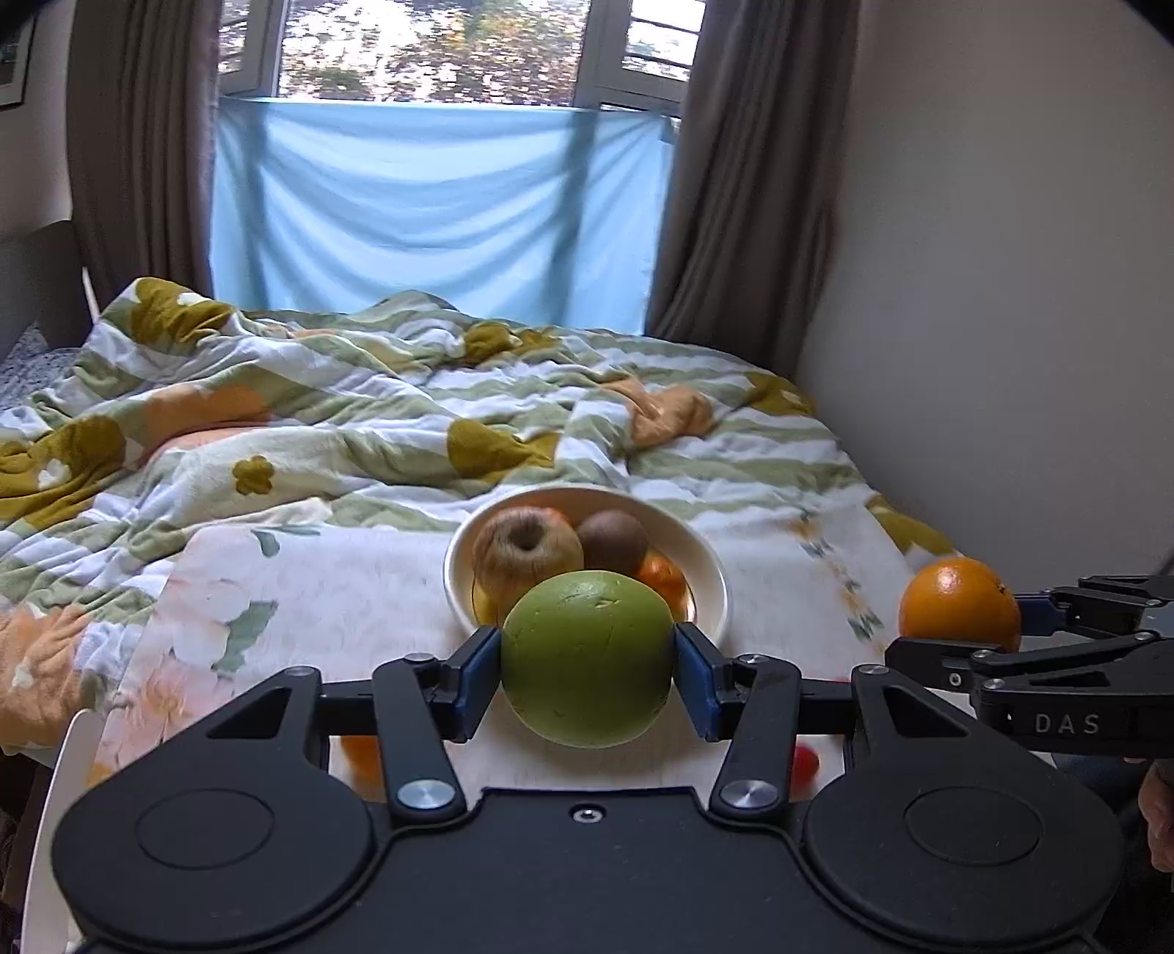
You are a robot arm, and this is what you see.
From this view, does the green apple appear narrower than 77 mm?
yes

Relative to the green apple at (588, 637), how far left/right, up/down and forward/back is the bowl at (577, 501), using the camera's directions?
left: 9 mm, up: 37 mm, forward: 318 mm

